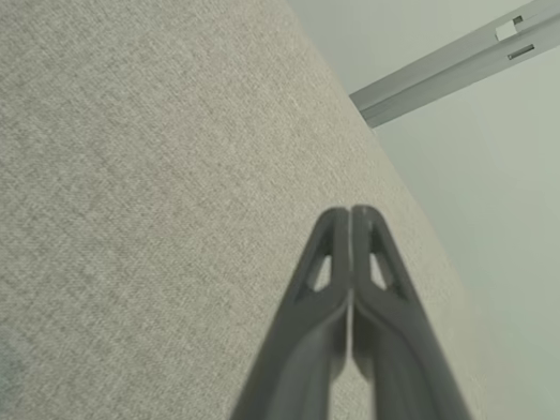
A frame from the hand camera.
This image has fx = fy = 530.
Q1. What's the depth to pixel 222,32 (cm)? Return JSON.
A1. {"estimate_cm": 27.8}

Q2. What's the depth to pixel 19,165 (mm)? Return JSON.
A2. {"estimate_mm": 165}

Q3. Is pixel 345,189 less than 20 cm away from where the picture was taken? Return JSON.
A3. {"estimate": false}

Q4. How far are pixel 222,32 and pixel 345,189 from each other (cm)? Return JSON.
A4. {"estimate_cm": 12.2}

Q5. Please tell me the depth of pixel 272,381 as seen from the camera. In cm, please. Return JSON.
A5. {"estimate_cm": 6.4}

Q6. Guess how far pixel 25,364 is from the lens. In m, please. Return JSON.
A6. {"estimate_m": 0.150}

